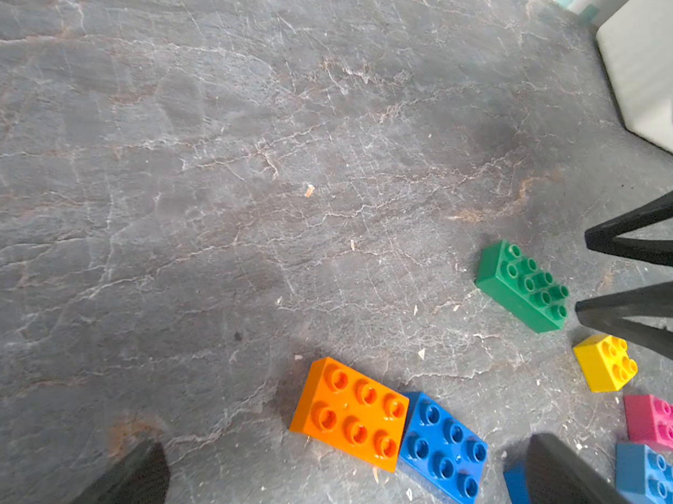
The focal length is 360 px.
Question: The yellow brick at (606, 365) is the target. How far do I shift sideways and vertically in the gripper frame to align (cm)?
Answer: Move the gripper 18.9 cm right and 9.3 cm down.

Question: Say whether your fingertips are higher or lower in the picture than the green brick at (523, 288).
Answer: The fingertips are lower in the picture.

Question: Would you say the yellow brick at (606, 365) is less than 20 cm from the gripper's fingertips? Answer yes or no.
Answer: no

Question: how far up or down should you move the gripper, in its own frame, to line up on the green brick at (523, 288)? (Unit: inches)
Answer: The up/down move of the end effector in its own frame that lines it up with the green brick at (523, 288) is 1.5 in down.

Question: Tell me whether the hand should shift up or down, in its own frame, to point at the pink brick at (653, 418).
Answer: In the end effector's frame, pointing straight at the pink brick at (653, 418) requires the gripper to move down.

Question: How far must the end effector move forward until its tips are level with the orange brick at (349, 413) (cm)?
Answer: 5.4 cm along the approach axis.

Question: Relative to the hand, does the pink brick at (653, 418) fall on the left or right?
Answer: Right, as far as I can tell.

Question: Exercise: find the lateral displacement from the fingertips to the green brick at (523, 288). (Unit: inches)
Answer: From here, 4.8 in right.

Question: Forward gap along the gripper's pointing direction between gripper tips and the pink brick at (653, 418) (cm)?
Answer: Approx. 12.4 cm.

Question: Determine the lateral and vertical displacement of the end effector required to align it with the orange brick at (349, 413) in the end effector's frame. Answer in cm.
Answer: It's 0.4 cm right and 4.3 cm down.

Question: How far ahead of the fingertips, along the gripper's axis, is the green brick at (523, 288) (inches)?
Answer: Something like 5.8 in.

